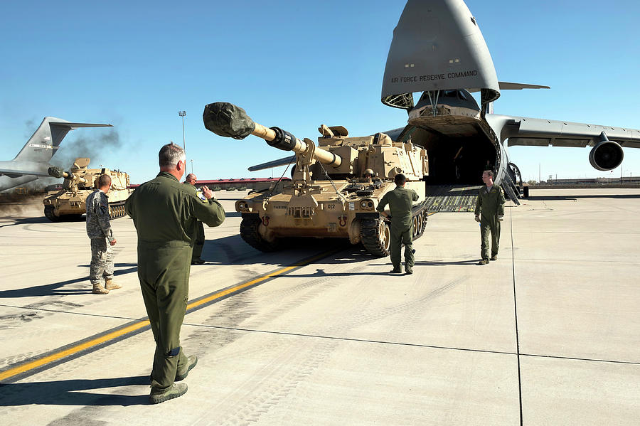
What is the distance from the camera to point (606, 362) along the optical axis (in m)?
3.78

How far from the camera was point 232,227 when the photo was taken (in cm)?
1731

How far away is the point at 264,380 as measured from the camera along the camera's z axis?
3566mm

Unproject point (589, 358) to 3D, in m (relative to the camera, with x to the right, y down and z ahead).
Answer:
(2.29, 1.24, 3.87)

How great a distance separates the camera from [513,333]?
4520 mm

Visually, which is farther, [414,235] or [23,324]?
[414,235]

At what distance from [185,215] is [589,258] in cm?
796

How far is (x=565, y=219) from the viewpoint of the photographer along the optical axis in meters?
16.0

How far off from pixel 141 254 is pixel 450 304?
3.80 meters

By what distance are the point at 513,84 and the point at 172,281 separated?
27471 millimetres

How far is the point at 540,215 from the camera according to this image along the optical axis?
1758 cm

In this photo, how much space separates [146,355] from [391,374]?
222cm

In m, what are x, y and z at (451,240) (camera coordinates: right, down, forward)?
(3.38, 0.69, 11.62)

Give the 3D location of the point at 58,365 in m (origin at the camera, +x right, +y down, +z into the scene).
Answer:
(-2.27, 1.33, 3.95)

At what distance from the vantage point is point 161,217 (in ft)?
10.8

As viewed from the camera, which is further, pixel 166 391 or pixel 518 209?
pixel 518 209

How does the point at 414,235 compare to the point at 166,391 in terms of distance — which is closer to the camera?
the point at 166,391

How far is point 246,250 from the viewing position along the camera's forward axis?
10.9 m

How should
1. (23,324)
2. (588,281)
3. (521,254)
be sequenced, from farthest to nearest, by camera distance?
(521,254)
(588,281)
(23,324)

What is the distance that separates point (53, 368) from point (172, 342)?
141cm

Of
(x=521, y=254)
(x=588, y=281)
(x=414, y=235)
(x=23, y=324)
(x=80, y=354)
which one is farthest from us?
(x=414, y=235)

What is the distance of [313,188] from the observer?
9.90m

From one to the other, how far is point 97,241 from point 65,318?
1564mm
